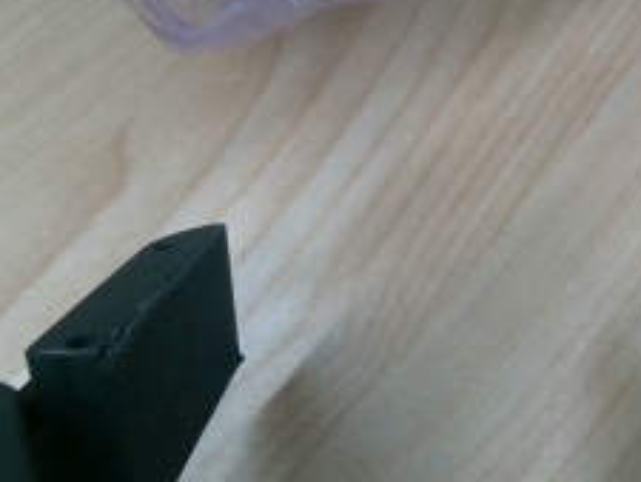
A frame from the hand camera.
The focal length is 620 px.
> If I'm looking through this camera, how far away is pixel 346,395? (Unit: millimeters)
111 mm.
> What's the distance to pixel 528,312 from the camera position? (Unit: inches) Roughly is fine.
4 in.
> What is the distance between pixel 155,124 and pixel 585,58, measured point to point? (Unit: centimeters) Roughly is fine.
10 cm.
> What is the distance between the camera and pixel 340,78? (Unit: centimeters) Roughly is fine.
15 cm.
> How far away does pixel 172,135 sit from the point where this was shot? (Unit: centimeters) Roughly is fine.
15 cm.
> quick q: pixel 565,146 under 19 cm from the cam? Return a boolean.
True
